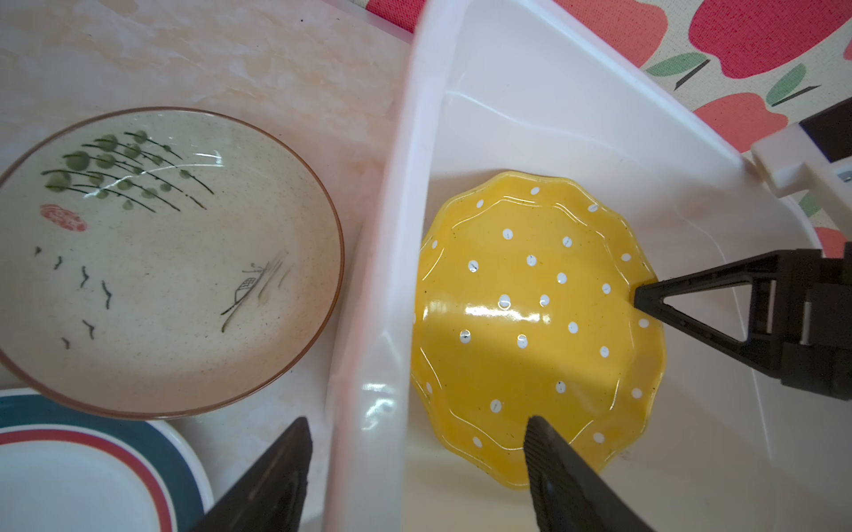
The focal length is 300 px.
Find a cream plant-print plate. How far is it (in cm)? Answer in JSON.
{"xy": [173, 237], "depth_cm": 19.7}
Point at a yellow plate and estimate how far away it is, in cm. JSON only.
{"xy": [534, 338], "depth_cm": 19.1}
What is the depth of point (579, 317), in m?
0.204
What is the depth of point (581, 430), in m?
0.192
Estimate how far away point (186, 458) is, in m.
0.166
